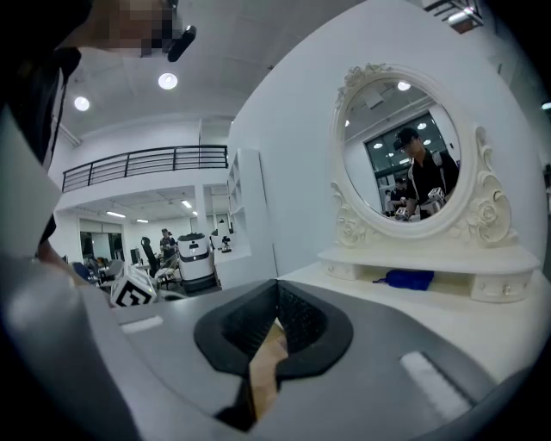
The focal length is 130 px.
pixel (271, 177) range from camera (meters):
1.2
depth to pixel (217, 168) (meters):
3.5
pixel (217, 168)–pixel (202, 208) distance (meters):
1.3
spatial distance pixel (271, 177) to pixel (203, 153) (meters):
3.5
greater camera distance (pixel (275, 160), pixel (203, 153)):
pixel (203, 153)
